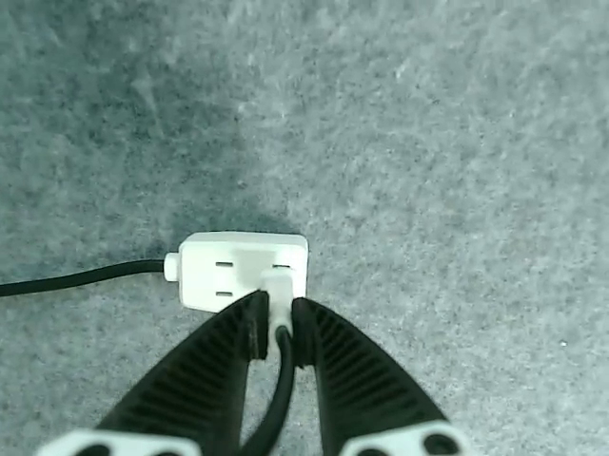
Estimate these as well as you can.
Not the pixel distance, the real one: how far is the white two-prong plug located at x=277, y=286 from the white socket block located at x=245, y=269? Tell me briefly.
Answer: Somewhere around 18 millimetres.
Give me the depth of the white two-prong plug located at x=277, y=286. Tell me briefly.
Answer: The camera is 140 millimetres from the white two-prong plug located at x=277, y=286.
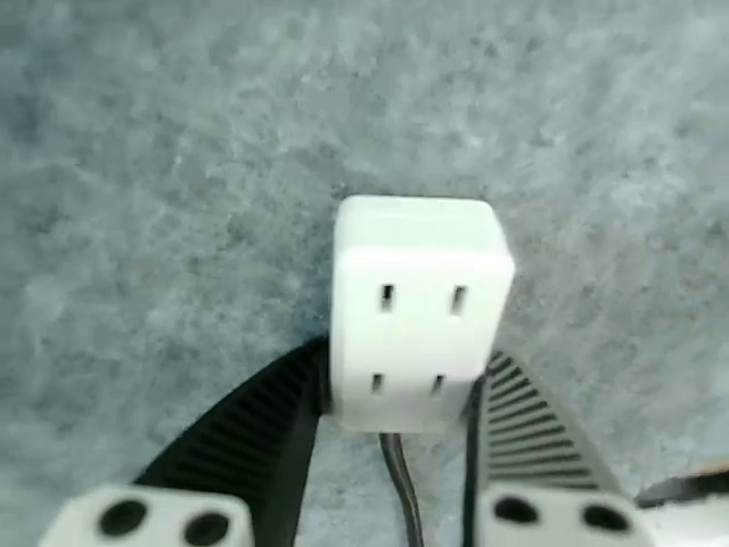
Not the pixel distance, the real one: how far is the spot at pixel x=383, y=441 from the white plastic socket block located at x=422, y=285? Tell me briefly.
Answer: Somewhere around 56 millimetres.
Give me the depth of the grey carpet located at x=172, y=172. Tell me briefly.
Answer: The camera is 94 millimetres from the grey carpet located at x=172, y=172.
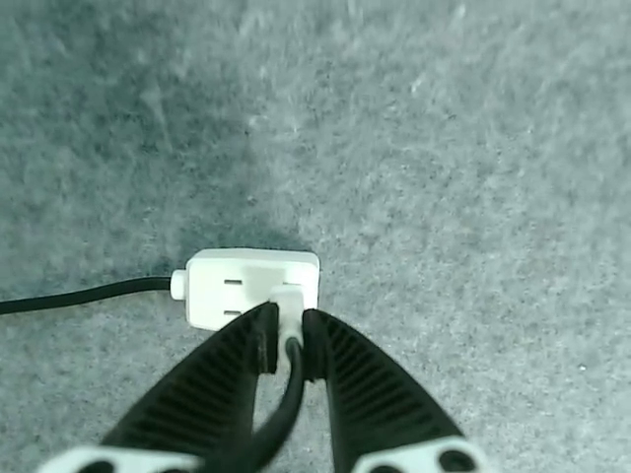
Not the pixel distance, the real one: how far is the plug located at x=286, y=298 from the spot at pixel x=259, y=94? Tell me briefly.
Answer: Somewhere around 79 millimetres.
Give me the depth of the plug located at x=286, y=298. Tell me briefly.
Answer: The camera is 139 millimetres from the plug located at x=286, y=298.
